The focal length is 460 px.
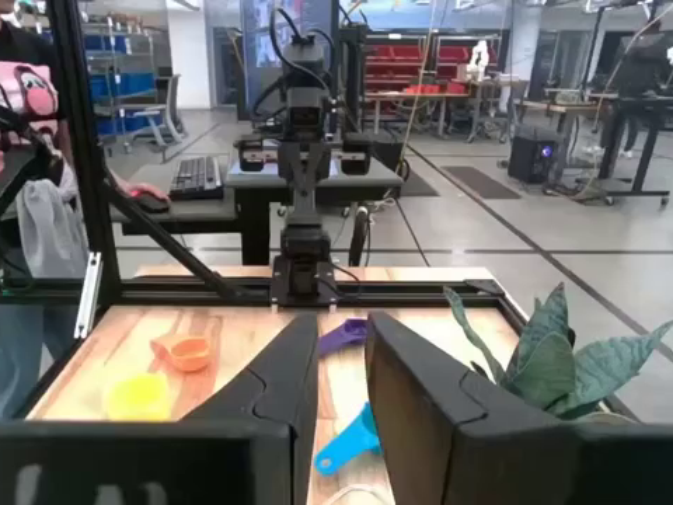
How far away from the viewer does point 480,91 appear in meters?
5.13

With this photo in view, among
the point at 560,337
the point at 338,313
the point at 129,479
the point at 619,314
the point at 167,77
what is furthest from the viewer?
the point at 167,77

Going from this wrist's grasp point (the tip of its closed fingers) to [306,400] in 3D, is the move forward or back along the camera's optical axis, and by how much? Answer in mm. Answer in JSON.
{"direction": "back", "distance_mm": 33}

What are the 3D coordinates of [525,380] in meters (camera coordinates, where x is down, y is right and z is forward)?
(0.114, 0.166, 0.416)

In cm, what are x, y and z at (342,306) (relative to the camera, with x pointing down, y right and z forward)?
(10.3, 1.0, 87.4)

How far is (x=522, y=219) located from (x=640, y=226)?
3.022 feet

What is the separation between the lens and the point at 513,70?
16.510ft

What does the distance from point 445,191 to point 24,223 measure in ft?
13.58

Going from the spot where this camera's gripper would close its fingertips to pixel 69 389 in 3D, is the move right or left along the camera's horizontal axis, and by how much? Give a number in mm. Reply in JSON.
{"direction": "left", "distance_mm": 377}

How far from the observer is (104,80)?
4551 millimetres

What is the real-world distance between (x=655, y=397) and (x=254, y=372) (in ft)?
7.66

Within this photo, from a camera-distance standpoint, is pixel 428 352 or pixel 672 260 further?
pixel 672 260

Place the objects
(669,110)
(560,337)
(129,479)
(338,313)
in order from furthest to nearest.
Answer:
(669,110)
(338,313)
(560,337)
(129,479)

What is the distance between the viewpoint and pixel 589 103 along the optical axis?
4467mm

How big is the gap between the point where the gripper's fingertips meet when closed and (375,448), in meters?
0.45

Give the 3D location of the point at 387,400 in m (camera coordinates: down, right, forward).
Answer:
(0.027, 0.009, 0.085)

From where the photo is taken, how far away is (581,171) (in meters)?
4.62

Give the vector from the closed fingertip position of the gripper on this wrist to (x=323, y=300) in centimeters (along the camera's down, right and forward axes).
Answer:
(7.1, -2.9, 74.3)

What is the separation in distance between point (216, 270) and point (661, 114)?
4.66 metres

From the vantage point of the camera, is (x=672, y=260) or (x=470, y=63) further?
(x=470, y=63)

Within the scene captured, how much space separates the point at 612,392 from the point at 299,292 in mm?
551

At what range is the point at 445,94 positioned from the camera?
5.08 meters

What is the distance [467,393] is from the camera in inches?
2.68

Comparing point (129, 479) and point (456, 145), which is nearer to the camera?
point (129, 479)

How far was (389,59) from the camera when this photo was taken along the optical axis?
197.55 inches

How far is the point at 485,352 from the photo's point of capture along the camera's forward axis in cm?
43.5

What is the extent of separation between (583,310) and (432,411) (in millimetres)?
2820
